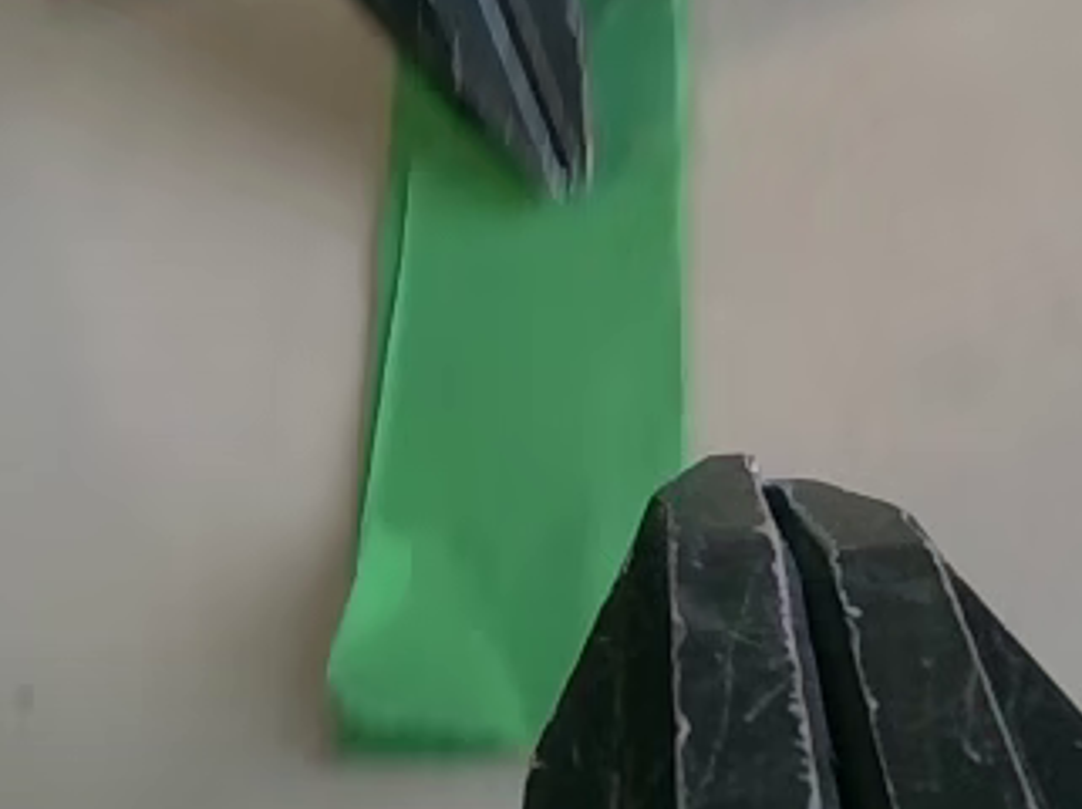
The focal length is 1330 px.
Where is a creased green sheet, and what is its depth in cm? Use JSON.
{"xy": [527, 429], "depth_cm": 14.7}
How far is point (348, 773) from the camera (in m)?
0.127
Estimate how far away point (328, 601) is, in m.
0.137
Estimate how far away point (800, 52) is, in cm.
16.7
